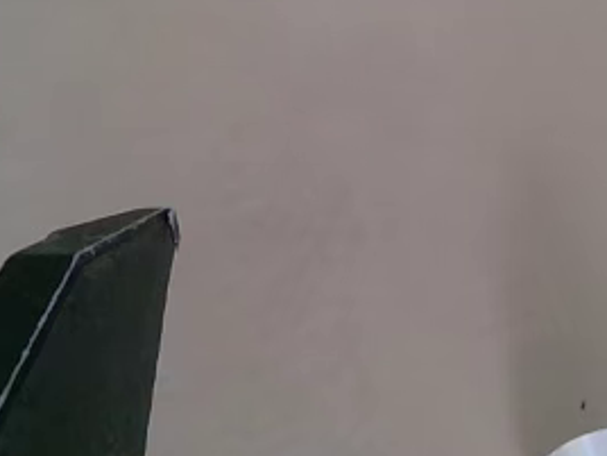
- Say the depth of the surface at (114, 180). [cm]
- 26.0 centimeters
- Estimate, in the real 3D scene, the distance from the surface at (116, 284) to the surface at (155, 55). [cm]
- 21.0 centimeters
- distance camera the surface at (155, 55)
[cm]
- 28.5 centimeters
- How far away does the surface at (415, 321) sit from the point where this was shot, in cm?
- 25.7 centimeters
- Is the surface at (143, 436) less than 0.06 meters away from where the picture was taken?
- no
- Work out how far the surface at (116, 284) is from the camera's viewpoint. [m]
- 0.086 meters
